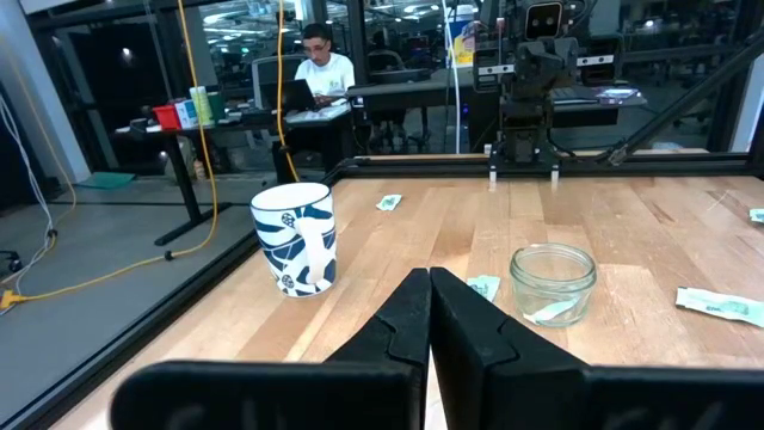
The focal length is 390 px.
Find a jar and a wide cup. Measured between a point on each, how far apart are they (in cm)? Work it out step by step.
Jar: pixel (553, 269), depth ≈ 37.8 cm
Wide cup: pixel (293, 209), depth ≈ 37.2 cm
Gap across the image ≈ 26.0 cm
Depth gap = 37.8 - 37.2 = 0.6 cm
Total distance = √(gap across the image² + depth gap²) = √(26.0² + 0.6²) = 26.0 cm
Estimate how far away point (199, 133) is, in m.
2.335
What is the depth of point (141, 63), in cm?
384.6
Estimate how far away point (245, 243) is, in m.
0.536
